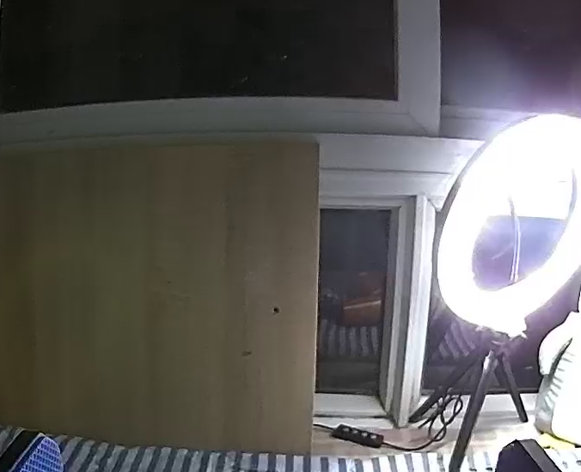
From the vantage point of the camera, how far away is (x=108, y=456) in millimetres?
624

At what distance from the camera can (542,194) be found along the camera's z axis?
663mm

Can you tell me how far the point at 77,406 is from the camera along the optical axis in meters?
0.67

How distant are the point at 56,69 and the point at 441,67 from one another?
55.1cm

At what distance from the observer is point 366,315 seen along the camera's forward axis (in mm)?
782

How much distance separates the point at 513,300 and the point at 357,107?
31.9 centimetres

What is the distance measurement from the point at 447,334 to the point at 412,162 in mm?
275

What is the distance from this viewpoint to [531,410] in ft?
2.45

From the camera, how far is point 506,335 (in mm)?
667

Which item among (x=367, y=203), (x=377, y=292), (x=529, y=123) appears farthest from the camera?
(x=377, y=292)

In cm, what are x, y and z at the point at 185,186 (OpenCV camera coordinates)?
(-13.5, -6.4, 67.0)

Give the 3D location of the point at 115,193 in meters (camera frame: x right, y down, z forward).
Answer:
(-0.231, -0.059, 0.675)

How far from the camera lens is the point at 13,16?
69.8cm

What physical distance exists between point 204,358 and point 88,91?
417 mm

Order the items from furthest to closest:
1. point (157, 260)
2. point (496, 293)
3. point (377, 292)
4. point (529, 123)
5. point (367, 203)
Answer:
1. point (377, 292)
2. point (367, 203)
3. point (157, 260)
4. point (496, 293)
5. point (529, 123)

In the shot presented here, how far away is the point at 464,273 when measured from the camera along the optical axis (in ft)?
1.83

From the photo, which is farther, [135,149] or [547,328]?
[547,328]

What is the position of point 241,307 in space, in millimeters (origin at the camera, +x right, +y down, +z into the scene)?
(-61, 90, 663)

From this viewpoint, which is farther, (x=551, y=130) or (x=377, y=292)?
(x=377, y=292)

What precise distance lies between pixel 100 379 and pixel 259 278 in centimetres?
26.3

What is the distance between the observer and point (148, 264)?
2.199 ft

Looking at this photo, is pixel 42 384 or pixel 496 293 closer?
pixel 496 293

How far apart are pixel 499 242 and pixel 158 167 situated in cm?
44.8
